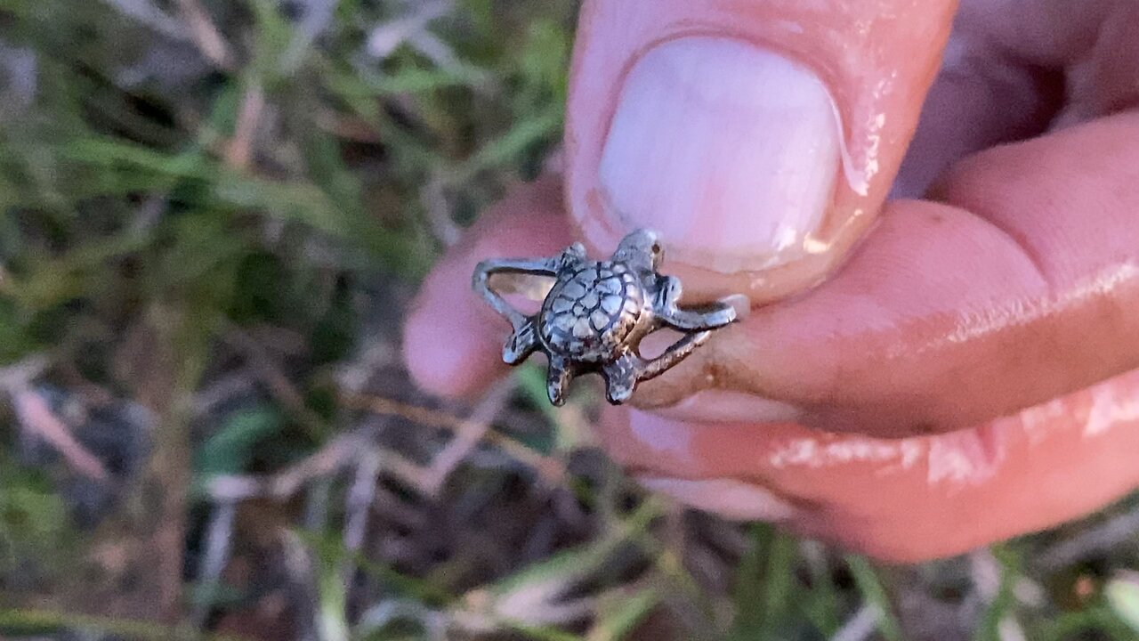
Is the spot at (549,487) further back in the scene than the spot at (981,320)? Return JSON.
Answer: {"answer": true}
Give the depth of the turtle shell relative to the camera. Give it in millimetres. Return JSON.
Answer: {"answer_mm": 106}
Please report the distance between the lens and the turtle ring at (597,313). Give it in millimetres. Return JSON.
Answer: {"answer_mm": 106}
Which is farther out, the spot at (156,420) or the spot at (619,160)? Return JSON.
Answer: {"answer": "spot at (156,420)"}
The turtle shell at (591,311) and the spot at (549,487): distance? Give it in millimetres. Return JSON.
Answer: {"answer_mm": 51}
